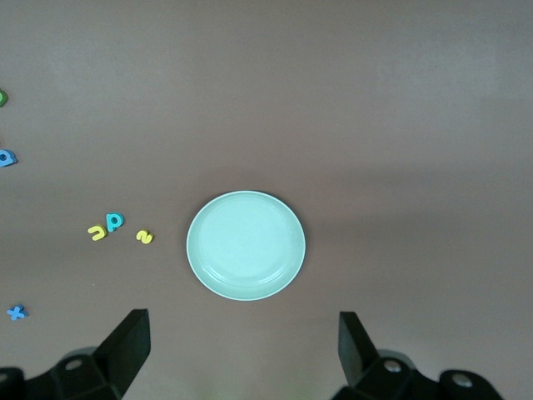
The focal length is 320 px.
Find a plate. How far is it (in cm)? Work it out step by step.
Pixel: (245, 237)
Edge pixels: (186, 245), (305, 245)
Span in pixels = 305 - 186 = 119 px
Physical span ≈ 19.8 cm
Depth = focal length · physical span / span in pixels = 320 · 19.8 / 119 = 53.2 cm
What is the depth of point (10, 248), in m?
0.55
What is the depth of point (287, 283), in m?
0.56
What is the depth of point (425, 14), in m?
0.48
